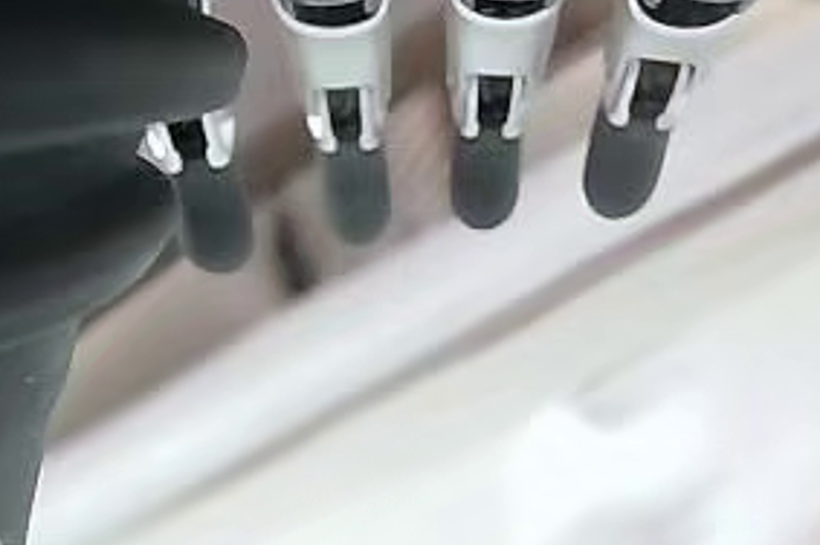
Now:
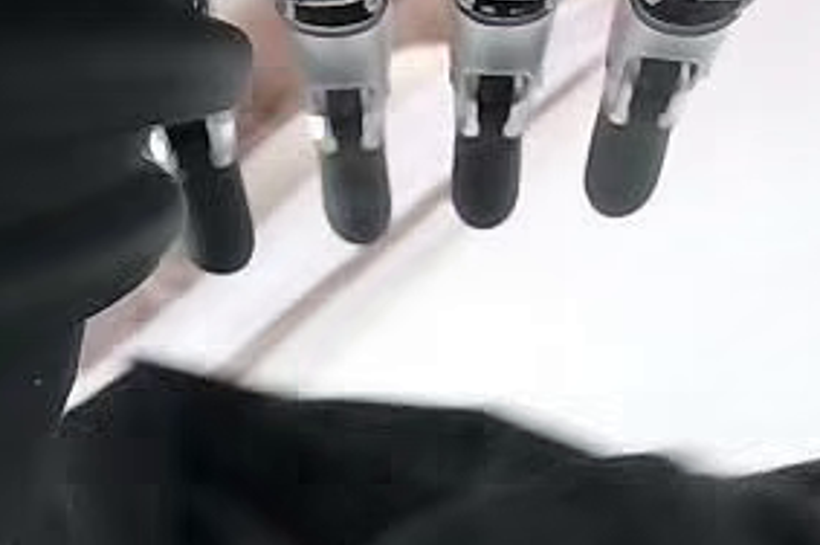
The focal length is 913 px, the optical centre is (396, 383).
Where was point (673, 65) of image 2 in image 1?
on the gripper
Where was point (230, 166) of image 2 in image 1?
on the gripper
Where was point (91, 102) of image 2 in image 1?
on the gripper
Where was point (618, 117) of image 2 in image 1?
on the gripper
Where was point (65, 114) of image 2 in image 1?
on the gripper
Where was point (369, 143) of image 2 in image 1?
on the gripper
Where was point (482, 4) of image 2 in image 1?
on the gripper
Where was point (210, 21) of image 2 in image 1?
on the gripper
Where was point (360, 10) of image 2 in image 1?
on the gripper
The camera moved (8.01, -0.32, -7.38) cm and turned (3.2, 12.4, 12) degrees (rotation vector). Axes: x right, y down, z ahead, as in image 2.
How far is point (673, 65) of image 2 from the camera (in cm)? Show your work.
Match in image 1: it moves with the camera, so can't triangulate
Depth ≈ 13.8 cm
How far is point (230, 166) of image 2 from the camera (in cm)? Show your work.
Match in image 1: it moves with the camera, so can't triangulate
Depth ≈ 14.6 cm
